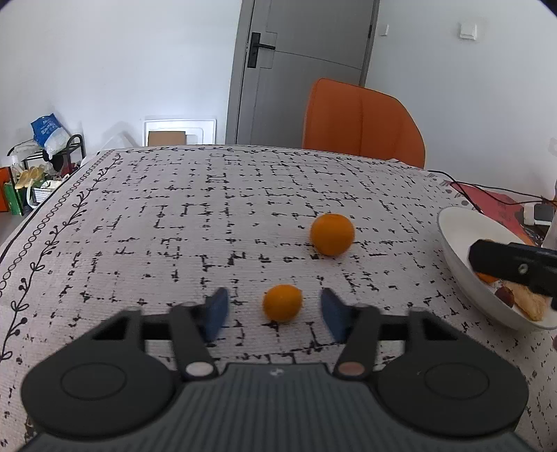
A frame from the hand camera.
The estimated distance from the small orange at column 282, row 302 to the spot at column 177, row 41 is 1.62 m.
The extra depth of the spot at column 361, row 94 over the small orange at column 282, row 302 is 0.57 m.
Looking through the camera, the larger orange at column 332, row 234 is about 0.21 m away.
Relative to the camera, the orange chair at column 362, row 125 sits at a depth of 0.74 m.
Of the spot at column 132, row 195 and the spot at column 177, row 41, the one farther from the camera is the spot at column 177, row 41.
